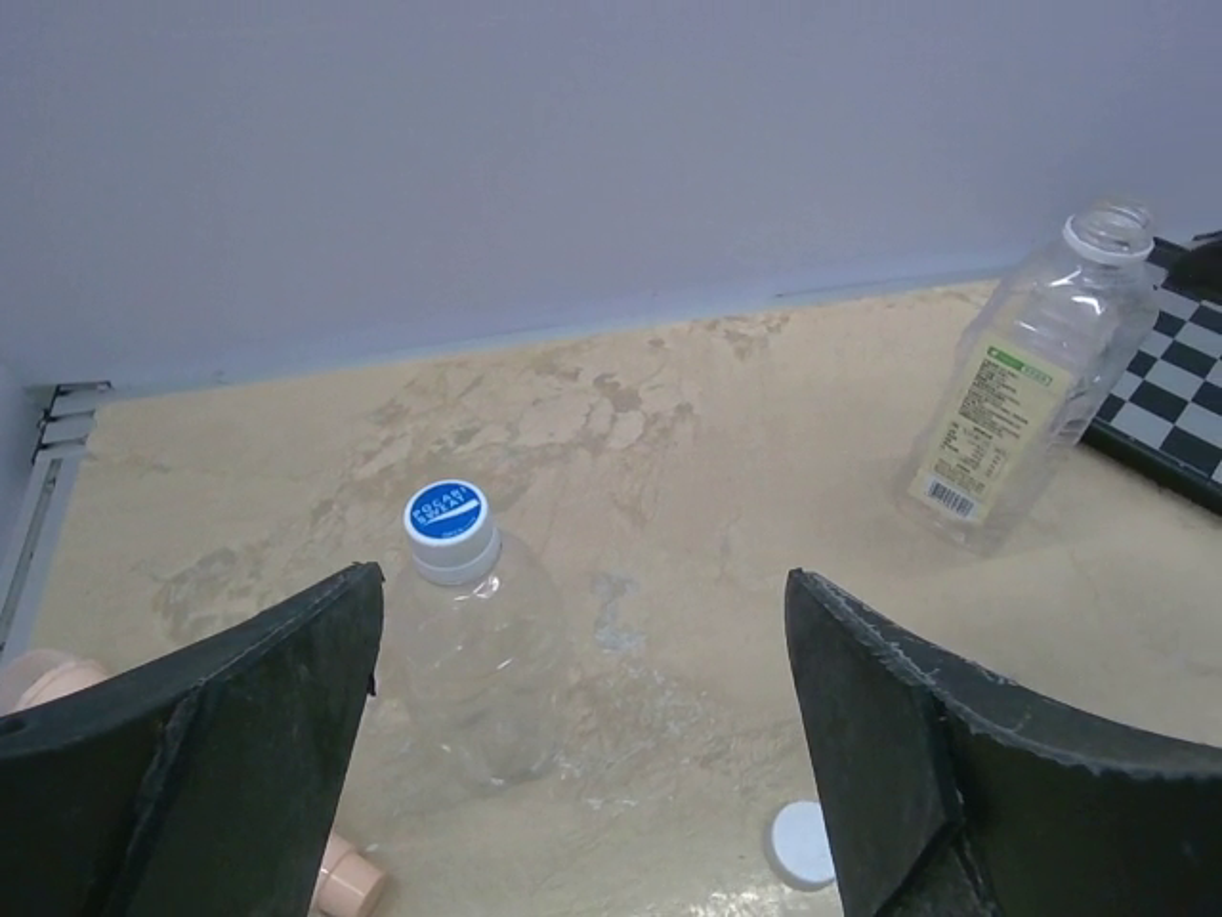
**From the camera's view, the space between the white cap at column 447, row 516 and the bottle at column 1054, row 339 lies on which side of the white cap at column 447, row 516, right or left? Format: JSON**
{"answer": "right"}

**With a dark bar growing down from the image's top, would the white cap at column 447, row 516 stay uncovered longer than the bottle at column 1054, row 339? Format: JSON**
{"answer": "yes"}

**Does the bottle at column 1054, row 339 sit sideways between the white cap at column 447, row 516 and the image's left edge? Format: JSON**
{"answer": "no"}

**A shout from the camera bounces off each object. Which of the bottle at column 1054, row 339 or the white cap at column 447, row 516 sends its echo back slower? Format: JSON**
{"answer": "the bottle"}

